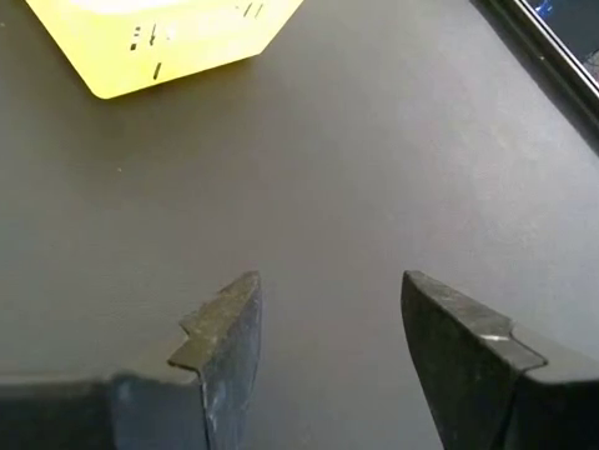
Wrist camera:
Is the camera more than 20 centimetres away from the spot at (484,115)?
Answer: Yes
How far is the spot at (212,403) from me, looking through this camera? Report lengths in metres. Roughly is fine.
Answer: It's 0.07 metres away.
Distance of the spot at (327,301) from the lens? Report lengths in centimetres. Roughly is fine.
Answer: 17 centimetres from the camera.
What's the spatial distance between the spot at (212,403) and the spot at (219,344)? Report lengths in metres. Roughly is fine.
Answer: About 0.01 metres, straight-line.
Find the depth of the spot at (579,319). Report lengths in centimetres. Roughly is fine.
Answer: The depth is 23 centimetres.
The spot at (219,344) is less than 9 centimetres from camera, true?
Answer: Yes
